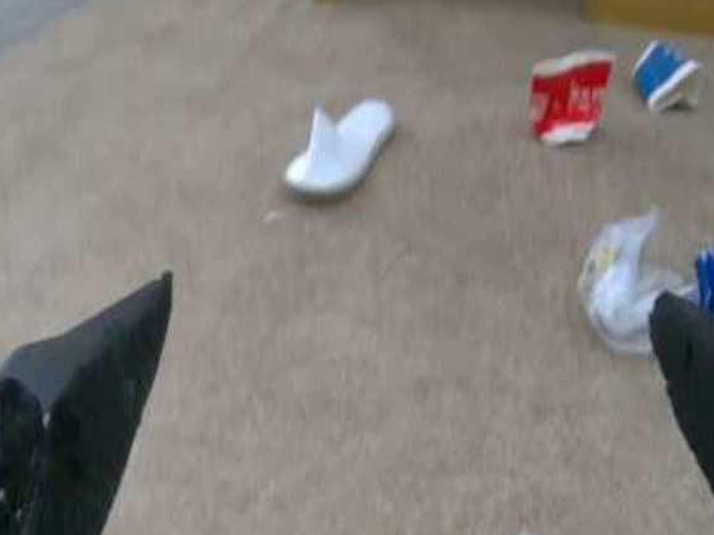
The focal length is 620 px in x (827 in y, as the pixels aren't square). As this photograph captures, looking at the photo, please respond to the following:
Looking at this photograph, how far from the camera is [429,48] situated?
1310mm

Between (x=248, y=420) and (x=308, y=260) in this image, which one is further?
(x=308, y=260)

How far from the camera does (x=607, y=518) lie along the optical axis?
0.525m

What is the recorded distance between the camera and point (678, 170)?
959 millimetres

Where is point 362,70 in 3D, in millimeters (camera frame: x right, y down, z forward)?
(15, -287, 1228)

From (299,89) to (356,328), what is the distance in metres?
0.555

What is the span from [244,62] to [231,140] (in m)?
0.283

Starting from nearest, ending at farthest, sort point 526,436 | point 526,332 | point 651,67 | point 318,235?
point 526,436, point 526,332, point 318,235, point 651,67

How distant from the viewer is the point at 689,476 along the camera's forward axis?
55.6 centimetres

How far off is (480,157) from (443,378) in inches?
16.33

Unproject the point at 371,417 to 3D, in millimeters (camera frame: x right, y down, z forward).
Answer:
(16, 112, 607)

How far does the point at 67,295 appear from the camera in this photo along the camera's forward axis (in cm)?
73.9

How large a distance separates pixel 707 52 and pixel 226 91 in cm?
100.0

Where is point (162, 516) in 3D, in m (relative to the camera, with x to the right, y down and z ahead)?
(-0.166, 0.162, 0.527)

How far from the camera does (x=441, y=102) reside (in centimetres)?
112.6

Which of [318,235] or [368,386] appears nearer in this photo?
[368,386]

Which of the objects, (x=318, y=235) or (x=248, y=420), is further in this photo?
(x=318, y=235)

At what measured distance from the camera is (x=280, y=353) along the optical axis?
2.194 ft

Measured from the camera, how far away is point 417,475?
558mm

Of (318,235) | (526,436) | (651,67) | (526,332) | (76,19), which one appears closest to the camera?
(526,436)

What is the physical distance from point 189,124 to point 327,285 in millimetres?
435

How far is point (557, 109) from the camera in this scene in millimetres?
1006

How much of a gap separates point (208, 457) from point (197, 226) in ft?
1.084
